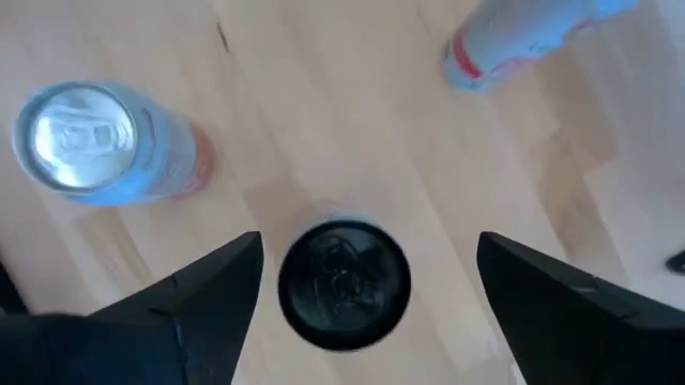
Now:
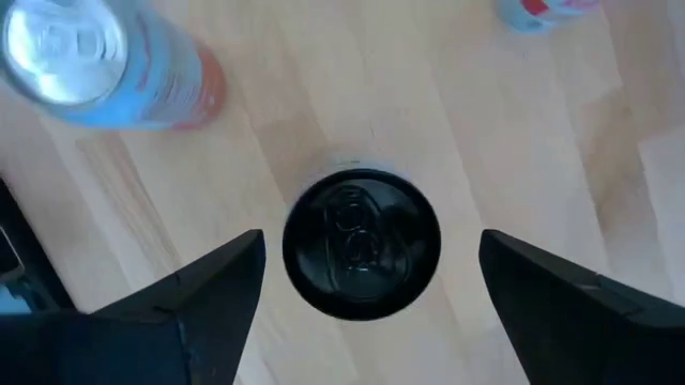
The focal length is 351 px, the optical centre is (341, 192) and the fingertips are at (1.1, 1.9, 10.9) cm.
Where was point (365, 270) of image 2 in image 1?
[349, 305]
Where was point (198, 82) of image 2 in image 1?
[192, 157]
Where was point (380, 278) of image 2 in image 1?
[362, 311]
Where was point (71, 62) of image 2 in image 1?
[87, 154]
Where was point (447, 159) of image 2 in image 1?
[416, 203]
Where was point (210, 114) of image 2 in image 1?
[201, 183]
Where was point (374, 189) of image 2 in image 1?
[351, 236]
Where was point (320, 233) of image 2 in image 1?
[309, 277]
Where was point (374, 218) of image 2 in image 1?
[353, 260]
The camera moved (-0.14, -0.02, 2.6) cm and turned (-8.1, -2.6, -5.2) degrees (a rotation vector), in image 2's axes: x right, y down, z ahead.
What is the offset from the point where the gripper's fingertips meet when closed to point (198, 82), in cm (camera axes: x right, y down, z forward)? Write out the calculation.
In image 1: (192, 157)
Lens distortion: small
Without the rotation = (192, 157) rotated by (8.1, 2.6, 5.2) degrees = (213, 94)
Shift in x = 213 - 198 = 15 px
Pixels from centre = 213 - 341 = -128 px
Depth = (focal length * move right - pixels from centre * move ahead) / shift = (351 * (-0.14) - (-128) * 2.6) / 15 = (-49.14 - (-332.8)) / 15 = 283.66 / 15 = 18.9 cm
Right of the camera = (x - centre x) * depth / focal length = (198 - 341) * 18.9 / 351 = -7.7 cm
Down from the camera = (y - centre y) * depth / focal length = (82 - 192) * 18.9 / 351 = -5.9 cm
From the fingertips = (right, down, depth) - fingertips = (-7.7, -5.9, 18.9) - (1.1, 1.9, 10.9) = (-8.8, -7.8, 8.0) cm
Between the fingers? no
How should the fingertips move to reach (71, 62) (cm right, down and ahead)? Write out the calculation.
In image 1: (87, 154)
Lens distortion: small
Without the rotation = (87, 154) rotated by (8.1, 2.6, 5.2) degrees = (110, 82)
Shift in x = 110 - 71 = 39 px
Pixels from centre = 110 - 341 = -231 px
Depth = (focal length * move right - pixels from centre * move ahead) / shift = (351 * (-0.14) - (-231) * 2.6) / 39 = (-49.14 - (-600.6)) / 39 = 551.46 / 39 = 14.1 cm
Right of the camera ~ -11.0 cm
Down from the camera ~ -5.3 cm
From the fingertips = (right, down, depth) - fingertips = (-11.0, -5.3, 14.1) - (1.1, 1.9, 10.9) = (-12.1, -7.2, 3.2) cm
Between the fingers? no
